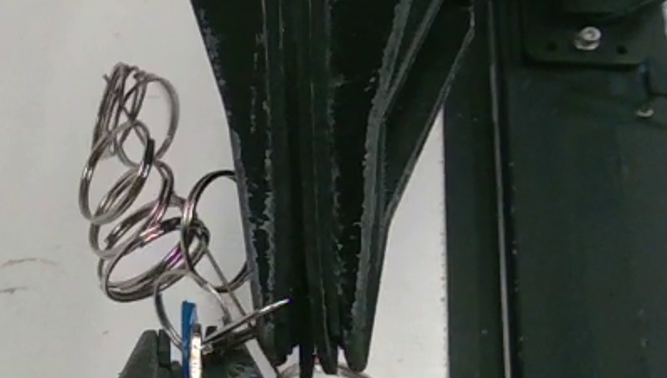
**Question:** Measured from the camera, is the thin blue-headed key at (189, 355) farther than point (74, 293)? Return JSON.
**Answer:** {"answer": false}

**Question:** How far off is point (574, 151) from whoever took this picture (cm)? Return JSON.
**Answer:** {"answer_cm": 44.0}

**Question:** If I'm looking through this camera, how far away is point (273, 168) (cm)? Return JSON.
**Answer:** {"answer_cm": 11.0}

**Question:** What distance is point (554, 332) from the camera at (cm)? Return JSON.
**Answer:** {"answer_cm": 39.0}

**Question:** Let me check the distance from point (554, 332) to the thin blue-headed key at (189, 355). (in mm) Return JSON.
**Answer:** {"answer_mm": 308}

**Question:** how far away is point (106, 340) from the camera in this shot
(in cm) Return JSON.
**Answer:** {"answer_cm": 36.0}

